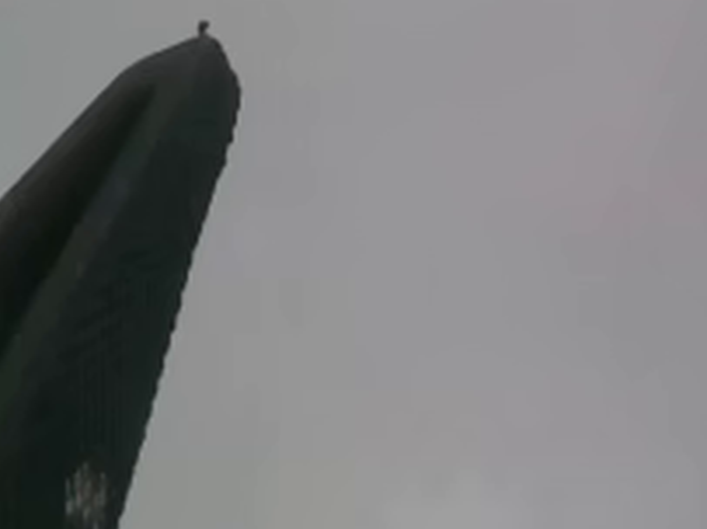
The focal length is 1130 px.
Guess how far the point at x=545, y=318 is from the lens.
27.0 cm or so.
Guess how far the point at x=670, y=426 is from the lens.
24.8 cm or so.
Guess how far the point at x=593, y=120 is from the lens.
31.0 cm or so.
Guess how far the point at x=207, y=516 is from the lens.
24.8 cm or so.
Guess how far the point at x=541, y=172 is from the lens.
29.9 cm or so.
